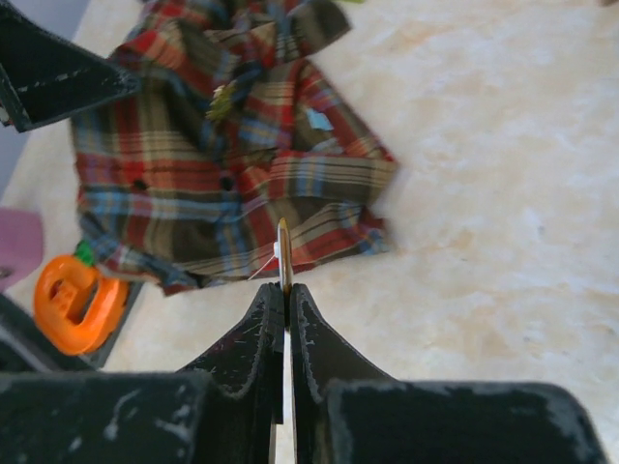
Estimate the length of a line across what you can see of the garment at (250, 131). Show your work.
Real size ≈ 25.4 cm
Opposite edges: (75, 162), (355, 113)
Size in pixels = sqrt((355 - 75)^2 + (162 - 113)^2) = 284 px
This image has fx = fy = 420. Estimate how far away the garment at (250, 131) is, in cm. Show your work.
Distance from the camera = focal length * real size / size in pixels = 420 * 25.4 / 284 = 37.6 cm
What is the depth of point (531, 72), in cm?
34.6
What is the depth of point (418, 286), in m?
0.347
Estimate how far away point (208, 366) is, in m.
0.077
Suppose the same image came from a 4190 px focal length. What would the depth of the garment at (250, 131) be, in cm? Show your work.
Distance from the camera = focal length * real size / size in pixels = 4190 * 25.4 / 284 = 374.7 cm
